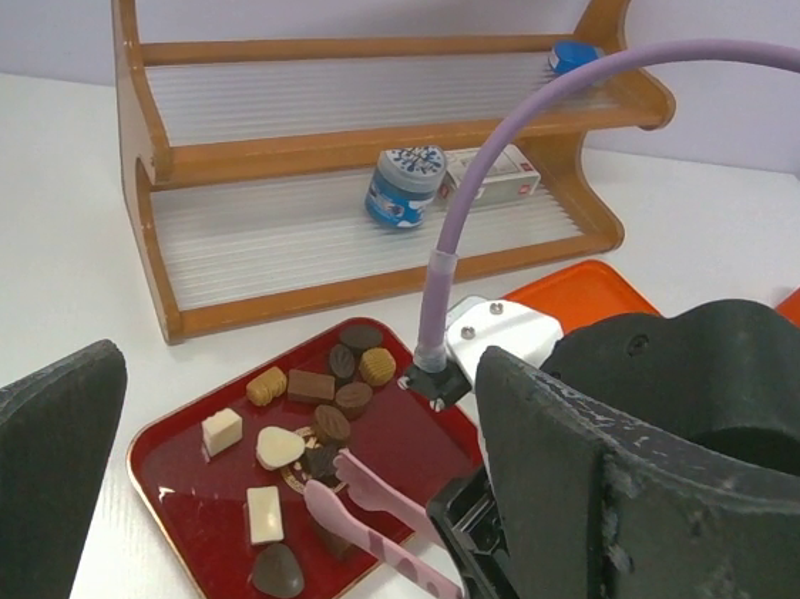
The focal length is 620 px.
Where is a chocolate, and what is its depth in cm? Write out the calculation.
Location: (309, 386)
Opposite edges: (288, 385), (333, 390)
Span in the image = √((333 - 288)² + (390 - 385)²) = 45 px
Real span ≈ 3.5 cm
Distance = focal length · real span / span in the image = 620 · 3.5 / 45 = 48.2 cm
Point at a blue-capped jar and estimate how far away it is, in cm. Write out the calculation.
Location: (410, 168)
Opposite edges: (373, 173), (434, 193)
Span in the image = √((434 - 373)² + (193 - 173)²) = 64 px
Real span ≈ 6.1 cm
Distance = focal length · real span / span in the image = 620 · 6.1 / 64 = 59.1 cm
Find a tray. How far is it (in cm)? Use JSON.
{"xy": [414, 443], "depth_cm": 48.1}
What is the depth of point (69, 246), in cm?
53.9
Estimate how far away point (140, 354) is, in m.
0.485
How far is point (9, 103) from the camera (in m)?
0.642
